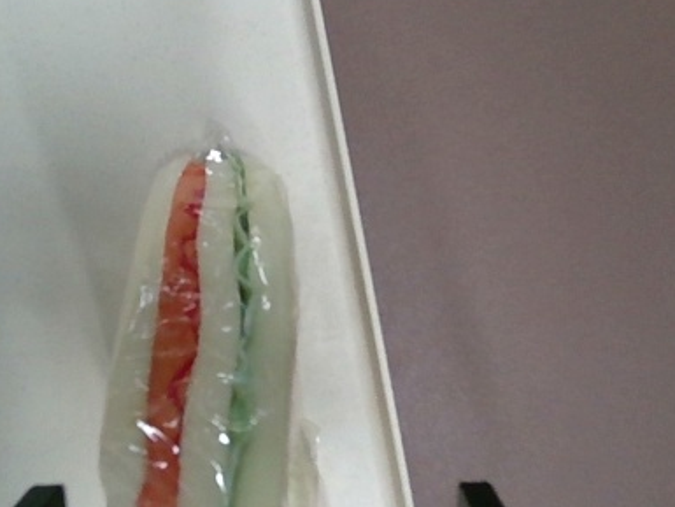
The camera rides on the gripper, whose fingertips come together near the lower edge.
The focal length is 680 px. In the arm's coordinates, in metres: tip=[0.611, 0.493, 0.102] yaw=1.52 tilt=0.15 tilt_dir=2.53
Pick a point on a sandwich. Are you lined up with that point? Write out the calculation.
Sandwich: pixel (207, 383)
Where the gripper would land: (267, 450)
Gap right in the picture ≈ -0.015 m
Gap up in the picture ≈ 0.020 m
Picture right, in the arm's axes = (cos(yaw), sin(yaw)) = (cos(1.52), sin(1.52)) = (0.051, 0.999)
Picture up, in the arm's axes = (-sin(yaw), cos(yaw)) = (-0.999, 0.051)
Move = gap right * picture right + gap up * picture up = -0.015 * (0.051, 0.999) + 0.020 * (-0.999, 0.051) = (-0.021, -0.014) m
Goal = tip + move = (0.611, 0.493) + (-0.021, -0.014) = (0.590, 0.479) m
Length of the move = sqrt((-0.021)^2 + (-0.014)^2) = 0.025 m
Lined up (within 0.02 m)? 0.025 >= 0.02, so no
